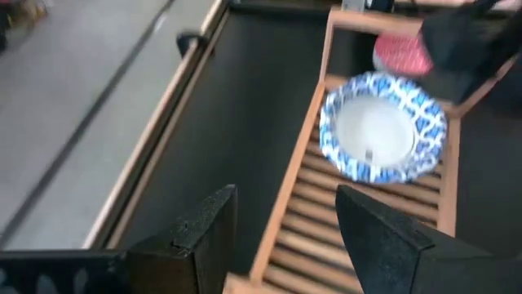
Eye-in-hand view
<question>Can you tell if your hand is to the left of the light blue bowl located at <394, 89>?</question>
<answer>yes</answer>
<question>Does shifting the gripper rightward move it away from the small bowl located at <383, 126>?</question>
<answer>no</answer>
